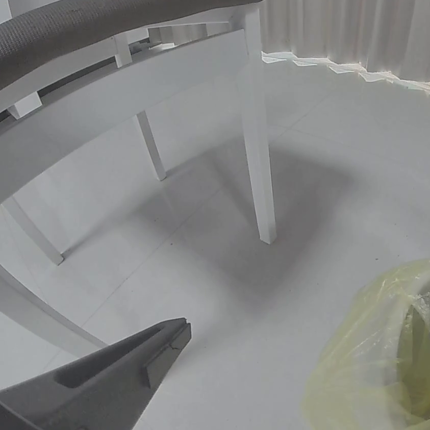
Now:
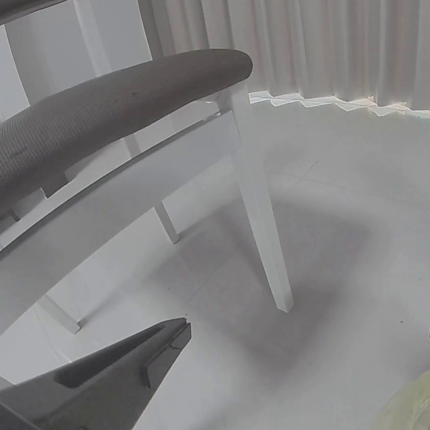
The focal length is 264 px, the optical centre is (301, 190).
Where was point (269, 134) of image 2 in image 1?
[259, 88]
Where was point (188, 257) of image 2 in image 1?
[175, 193]
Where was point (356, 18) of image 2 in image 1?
out of view
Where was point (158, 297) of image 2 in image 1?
[143, 229]
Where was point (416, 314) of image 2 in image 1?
[391, 253]
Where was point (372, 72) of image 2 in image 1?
[365, 39]
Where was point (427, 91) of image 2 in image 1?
[416, 63]
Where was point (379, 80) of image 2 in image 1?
[371, 48]
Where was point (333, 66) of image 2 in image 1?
[328, 29]
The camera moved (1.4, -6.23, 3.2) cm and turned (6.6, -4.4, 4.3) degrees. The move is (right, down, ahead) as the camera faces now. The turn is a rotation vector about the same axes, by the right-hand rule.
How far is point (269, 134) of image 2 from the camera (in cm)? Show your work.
Match in image 1: (259, 88)
Lens distortion: too large to triangulate
Estimated depth ~ 114.3 cm
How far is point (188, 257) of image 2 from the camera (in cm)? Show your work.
Match in image 1: (175, 193)
Lens distortion: too large to triangulate
Estimated depth ~ 60.8 cm
